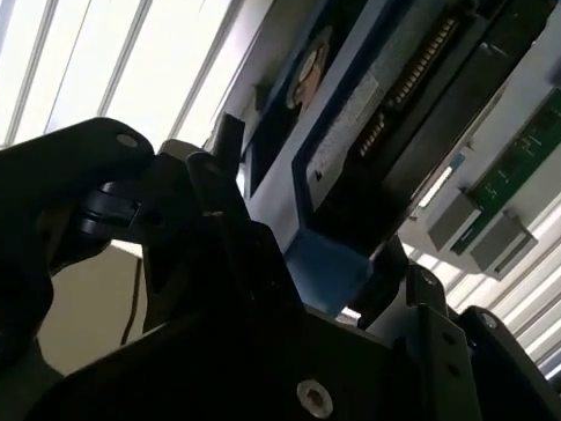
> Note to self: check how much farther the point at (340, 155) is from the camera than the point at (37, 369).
~0.042 meters
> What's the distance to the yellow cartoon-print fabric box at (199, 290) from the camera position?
can't see any yellow cartoon-print fabric box
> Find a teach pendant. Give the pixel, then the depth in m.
teach pendant not found
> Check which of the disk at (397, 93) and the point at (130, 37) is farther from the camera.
the point at (130, 37)
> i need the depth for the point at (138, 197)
~0.099 meters
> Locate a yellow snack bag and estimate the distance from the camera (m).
not in the image
